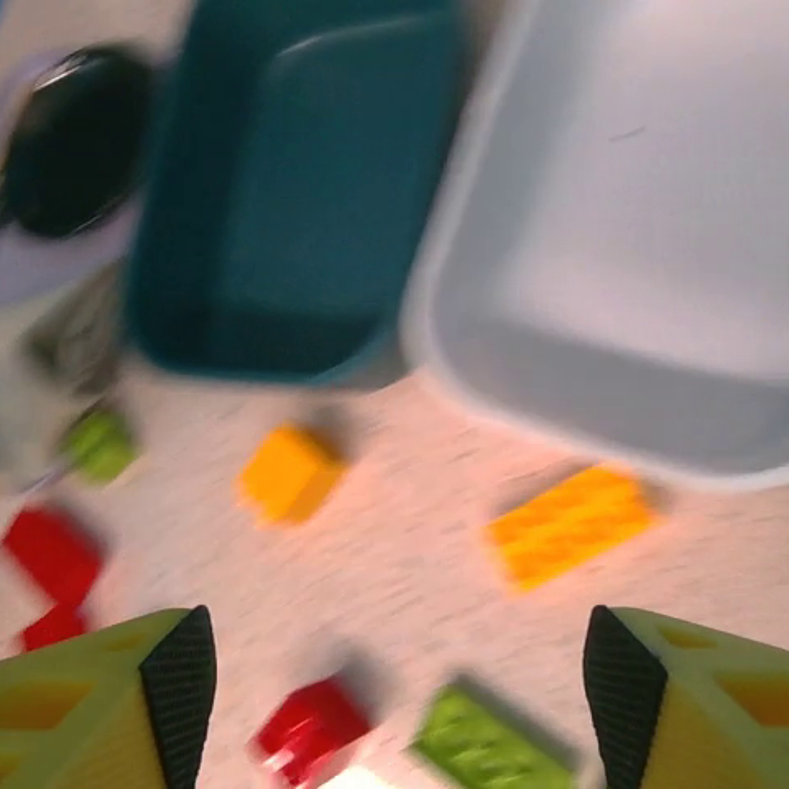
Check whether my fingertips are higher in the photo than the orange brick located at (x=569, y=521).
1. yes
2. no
2.
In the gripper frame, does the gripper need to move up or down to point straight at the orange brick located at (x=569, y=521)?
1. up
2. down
2.
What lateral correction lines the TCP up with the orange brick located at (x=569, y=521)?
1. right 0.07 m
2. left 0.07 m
1.
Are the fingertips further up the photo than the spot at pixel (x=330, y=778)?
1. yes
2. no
1.
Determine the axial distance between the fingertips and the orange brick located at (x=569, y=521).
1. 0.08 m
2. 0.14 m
2.
